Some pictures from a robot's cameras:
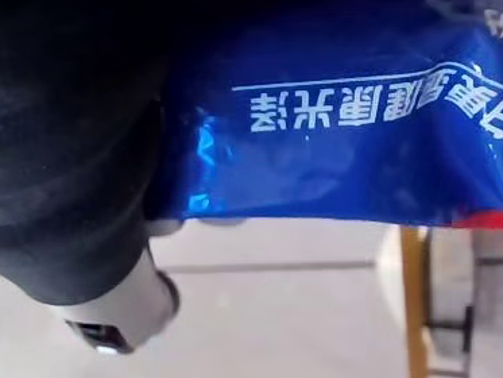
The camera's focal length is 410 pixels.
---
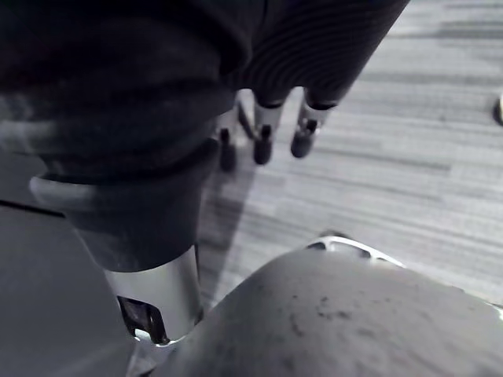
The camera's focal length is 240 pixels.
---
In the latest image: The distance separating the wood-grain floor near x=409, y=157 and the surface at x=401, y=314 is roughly 50.5 cm.
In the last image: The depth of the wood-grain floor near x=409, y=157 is 49.9 cm.
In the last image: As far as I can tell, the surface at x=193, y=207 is 6.7 cm from the camera.
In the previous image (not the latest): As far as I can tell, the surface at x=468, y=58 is 8.7 cm from the camera.
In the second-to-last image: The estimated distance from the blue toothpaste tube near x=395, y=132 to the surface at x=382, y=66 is 1.4 cm.
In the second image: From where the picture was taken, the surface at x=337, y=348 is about 7.3 cm away.
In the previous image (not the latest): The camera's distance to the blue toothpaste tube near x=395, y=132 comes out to 9.3 cm.
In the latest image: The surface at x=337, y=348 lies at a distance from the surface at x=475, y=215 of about 54.3 cm.
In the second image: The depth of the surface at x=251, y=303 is 10.4 cm.
